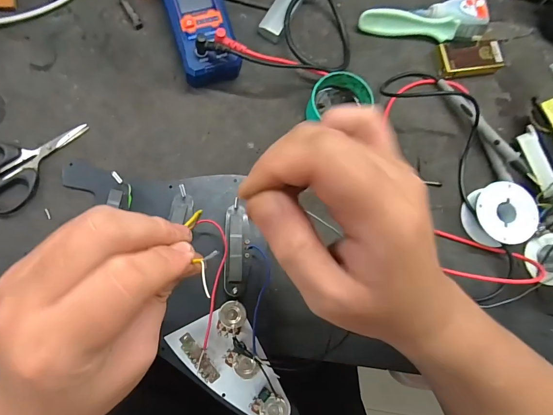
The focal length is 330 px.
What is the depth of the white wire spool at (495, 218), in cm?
32.4
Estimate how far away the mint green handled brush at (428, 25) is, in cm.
35.1
